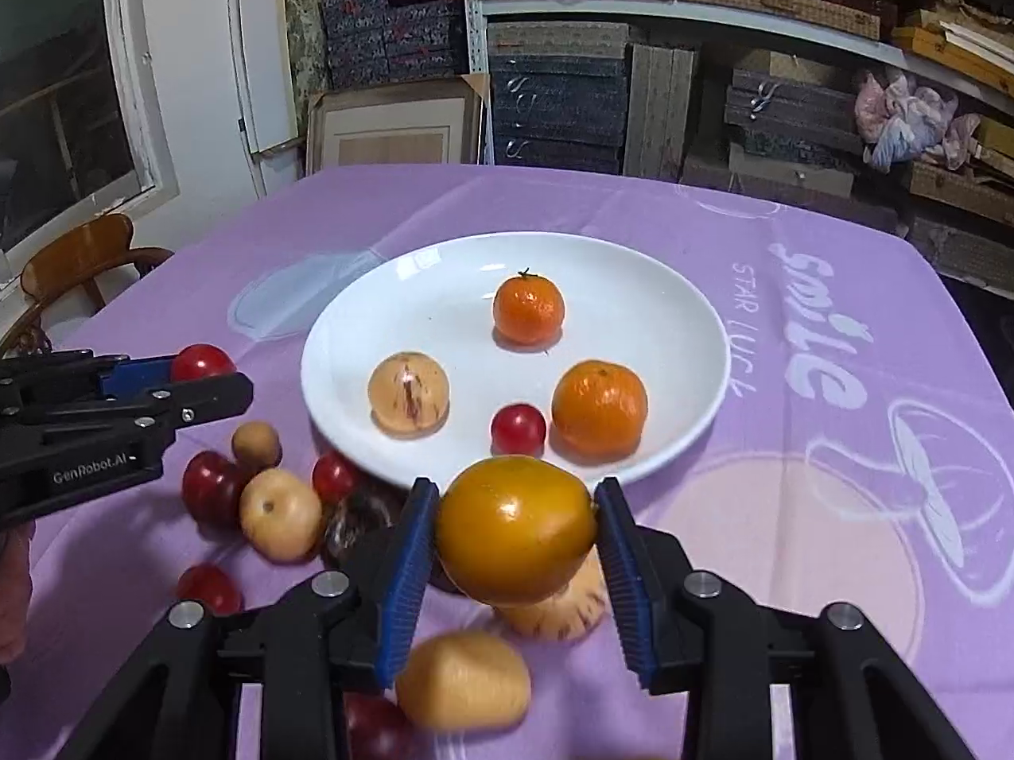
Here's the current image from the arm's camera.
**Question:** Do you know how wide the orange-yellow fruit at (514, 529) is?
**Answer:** 38 millimeters.

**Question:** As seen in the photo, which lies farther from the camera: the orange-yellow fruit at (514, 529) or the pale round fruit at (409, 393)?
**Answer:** The pale round fruit.

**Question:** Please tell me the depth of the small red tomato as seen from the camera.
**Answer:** 238 millimeters.

